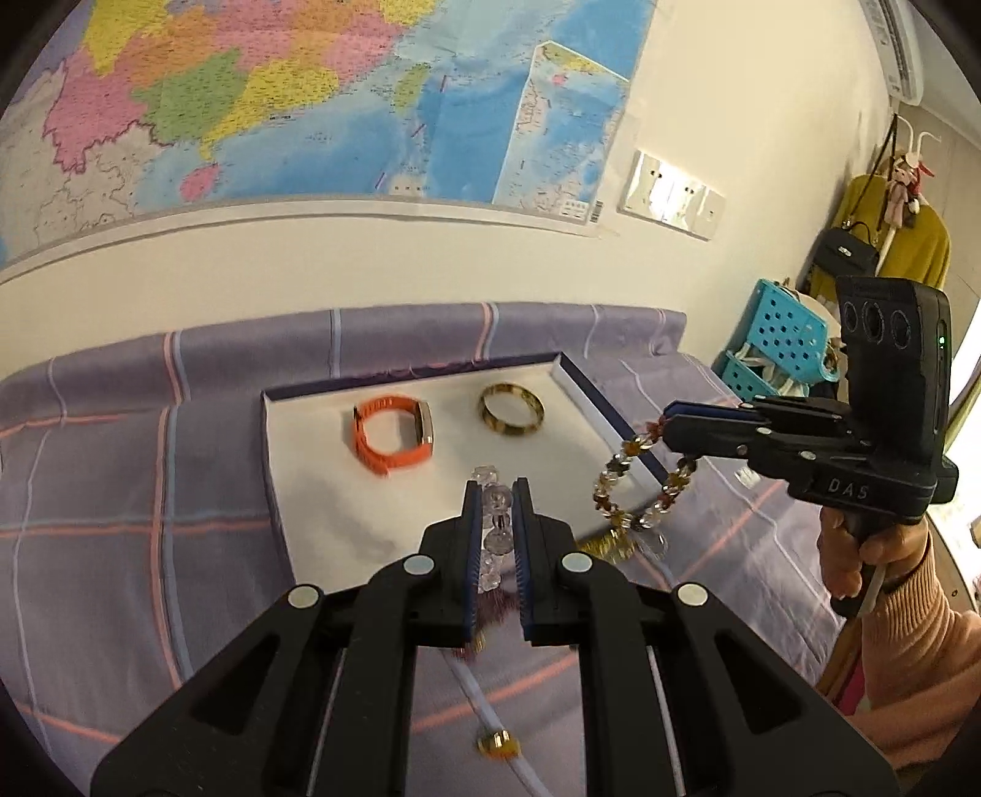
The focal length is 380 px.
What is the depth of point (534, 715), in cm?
16.0
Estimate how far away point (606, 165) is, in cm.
36.7
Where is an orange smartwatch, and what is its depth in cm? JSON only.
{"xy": [379, 463], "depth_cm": 25.7}
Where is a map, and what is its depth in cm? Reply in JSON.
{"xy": [277, 128], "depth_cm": 20.4}
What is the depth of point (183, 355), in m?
0.256
